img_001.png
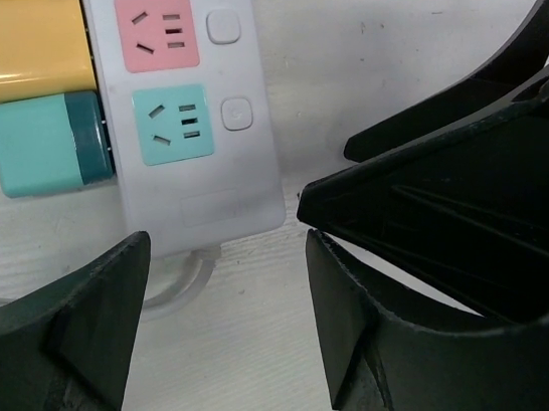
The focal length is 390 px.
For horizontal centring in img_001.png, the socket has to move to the right.
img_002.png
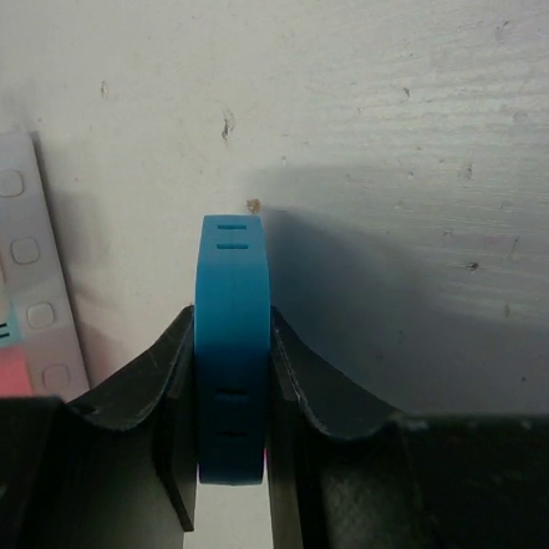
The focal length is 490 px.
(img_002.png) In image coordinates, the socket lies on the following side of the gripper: left.
